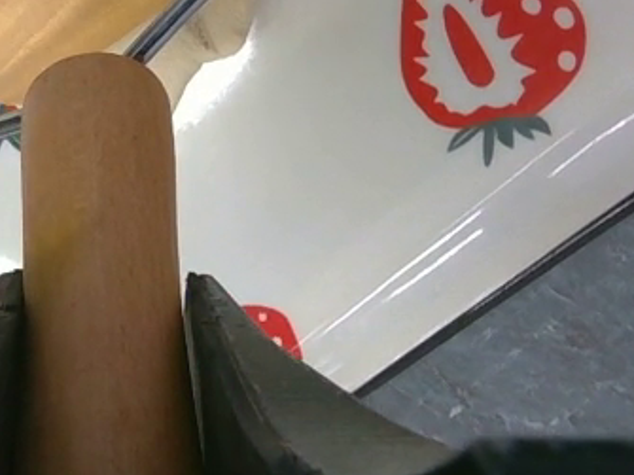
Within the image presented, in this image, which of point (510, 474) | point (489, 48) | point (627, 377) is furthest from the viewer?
point (627, 377)

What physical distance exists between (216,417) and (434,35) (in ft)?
0.549

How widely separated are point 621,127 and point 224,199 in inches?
4.41

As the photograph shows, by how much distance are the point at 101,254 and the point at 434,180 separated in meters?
0.152

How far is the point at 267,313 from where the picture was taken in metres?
0.283

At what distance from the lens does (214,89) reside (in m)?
0.237

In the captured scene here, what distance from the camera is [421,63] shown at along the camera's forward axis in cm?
23.6

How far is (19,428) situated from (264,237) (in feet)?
0.569

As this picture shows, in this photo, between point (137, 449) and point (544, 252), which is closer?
point (137, 449)

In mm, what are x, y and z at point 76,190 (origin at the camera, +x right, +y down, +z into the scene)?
(-38, -7, 125)

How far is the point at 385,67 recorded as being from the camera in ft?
0.775

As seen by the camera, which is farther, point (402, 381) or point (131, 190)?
point (402, 381)

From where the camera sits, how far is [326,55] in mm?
234

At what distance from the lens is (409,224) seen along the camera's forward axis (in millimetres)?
265

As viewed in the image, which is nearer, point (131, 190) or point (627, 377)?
point (131, 190)

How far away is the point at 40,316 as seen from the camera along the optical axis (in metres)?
0.118

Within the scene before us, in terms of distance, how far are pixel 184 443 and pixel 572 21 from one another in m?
0.166

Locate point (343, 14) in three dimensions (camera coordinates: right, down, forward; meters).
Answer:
(0.007, -0.061, 0.227)

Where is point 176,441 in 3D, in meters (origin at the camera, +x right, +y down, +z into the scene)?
(-0.019, 0.028, 0.113)

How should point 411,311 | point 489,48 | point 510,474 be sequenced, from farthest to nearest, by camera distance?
point 411,311
point 489,48
point 510,474

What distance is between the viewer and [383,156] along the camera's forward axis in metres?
0.251

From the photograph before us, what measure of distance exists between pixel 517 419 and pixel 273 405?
243 mm

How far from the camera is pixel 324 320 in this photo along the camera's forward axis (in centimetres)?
28.5
